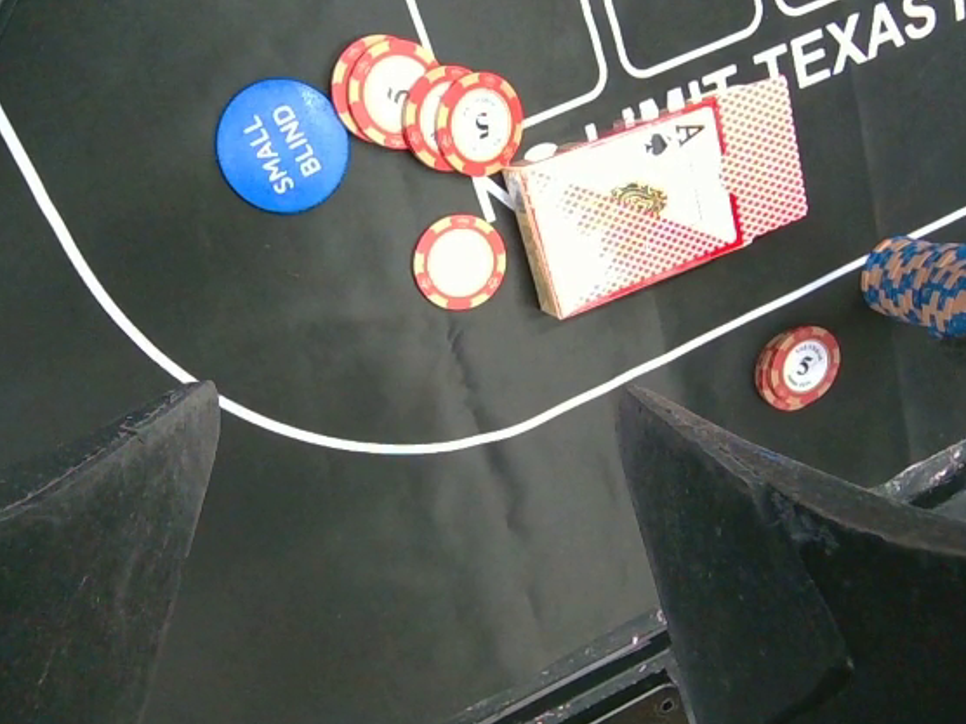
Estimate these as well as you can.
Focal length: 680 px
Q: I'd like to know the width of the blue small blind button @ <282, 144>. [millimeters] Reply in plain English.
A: Edge to edge, the blue small blind button @ <282, 144> spans 49 mm.
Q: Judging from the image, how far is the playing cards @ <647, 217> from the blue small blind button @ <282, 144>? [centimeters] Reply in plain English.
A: As the crow flies, the playing cards @ <647, 217> to the blue small blind button @ <282, 144> is 14.9 cm.
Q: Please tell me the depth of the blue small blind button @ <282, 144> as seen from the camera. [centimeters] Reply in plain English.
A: Along the camera's viewing axis, the blue small blind button @ <282, 144> is 25.5 cm out.
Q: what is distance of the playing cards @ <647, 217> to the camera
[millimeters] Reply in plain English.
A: The camera sees the playing cards @ <647, 217> at a depth of 280 mm.
